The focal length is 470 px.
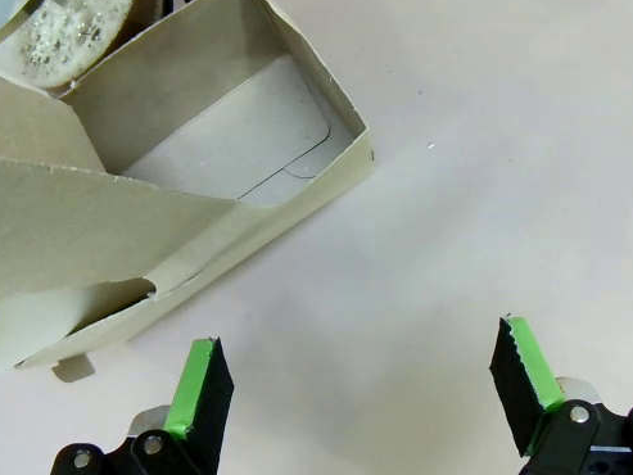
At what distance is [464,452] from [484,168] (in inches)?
6.08

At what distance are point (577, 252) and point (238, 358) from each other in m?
0.19

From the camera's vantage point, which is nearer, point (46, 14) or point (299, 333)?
point (46, 14)

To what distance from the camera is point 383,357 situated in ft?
0.78

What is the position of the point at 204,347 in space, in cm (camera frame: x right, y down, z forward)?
(-3.1, 3.1, 12.6)

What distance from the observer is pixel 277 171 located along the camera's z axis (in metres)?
0.25

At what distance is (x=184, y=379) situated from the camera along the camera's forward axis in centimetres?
11.5

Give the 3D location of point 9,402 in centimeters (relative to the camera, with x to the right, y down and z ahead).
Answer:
(-23.5, 12.7, 28.5)

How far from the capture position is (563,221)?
0.730 feet

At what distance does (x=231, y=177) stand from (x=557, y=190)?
17.9cm

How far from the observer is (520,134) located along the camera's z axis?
22.8cm

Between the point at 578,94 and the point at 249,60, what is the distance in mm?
183

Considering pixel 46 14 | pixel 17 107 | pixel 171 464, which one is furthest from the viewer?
pixel 46 14

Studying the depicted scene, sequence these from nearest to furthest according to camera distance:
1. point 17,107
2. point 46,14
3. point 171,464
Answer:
point 171,464 → point 17,107 → point 46,14

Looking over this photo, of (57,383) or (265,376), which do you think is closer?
(265,376)

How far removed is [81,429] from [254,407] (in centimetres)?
13.2

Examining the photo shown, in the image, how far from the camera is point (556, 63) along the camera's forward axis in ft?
0.74

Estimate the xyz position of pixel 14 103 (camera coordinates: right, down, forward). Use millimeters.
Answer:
(-104, -45, 131)

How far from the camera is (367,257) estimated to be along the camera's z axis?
0.792 ft

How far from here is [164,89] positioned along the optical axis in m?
0.22

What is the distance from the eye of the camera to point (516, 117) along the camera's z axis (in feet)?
0.75

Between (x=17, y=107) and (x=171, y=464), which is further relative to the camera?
(x=17, y=107)

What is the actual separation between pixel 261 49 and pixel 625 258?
22.9 cm
